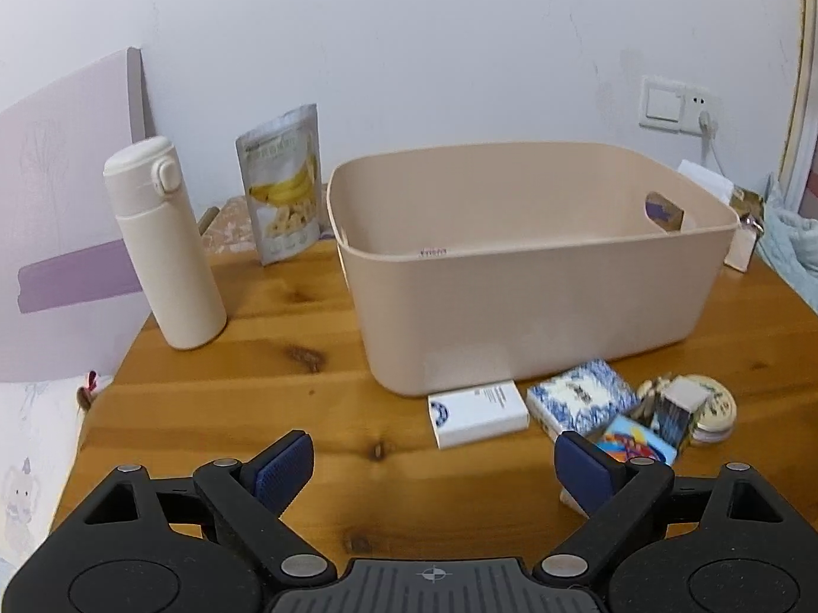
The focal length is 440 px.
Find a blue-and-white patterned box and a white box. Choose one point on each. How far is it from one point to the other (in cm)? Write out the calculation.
Blue-and-white patterned box: pixel (581, 397), depth ≈ 27.1 cm
White box: pixel (475, 413), depth ≈ 27.4 cm
Offset across the image ≈ 6.9 cm
Depth offset = 27.4 - 27.1 = 0.3 cm
Straight-line distance = √(offset across the image² + depth offset²) = √(6.9² + 0.3²) = 6.9 cm
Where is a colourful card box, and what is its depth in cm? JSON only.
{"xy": [634, 442], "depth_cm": 23.9}
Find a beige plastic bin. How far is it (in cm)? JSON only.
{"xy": [531, 276], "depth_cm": 23.8}
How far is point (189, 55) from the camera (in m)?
0.483
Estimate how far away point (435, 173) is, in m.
0.391
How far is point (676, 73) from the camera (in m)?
0.567
